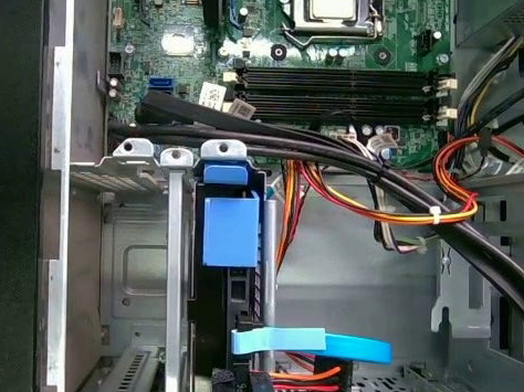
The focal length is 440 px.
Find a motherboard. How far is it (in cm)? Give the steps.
Location: (327, 39)
Edges: (108, 55), (450, 55)
Span in the image = 450 - 108 = 342 px
Physical span ≈ 24.2 cm
Distance = focal length * physical span / span in the image = 440 * 24.2 / 342 = 31.1 cm
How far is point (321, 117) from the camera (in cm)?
30.1
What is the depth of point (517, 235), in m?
0.243
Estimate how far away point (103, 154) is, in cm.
30.3
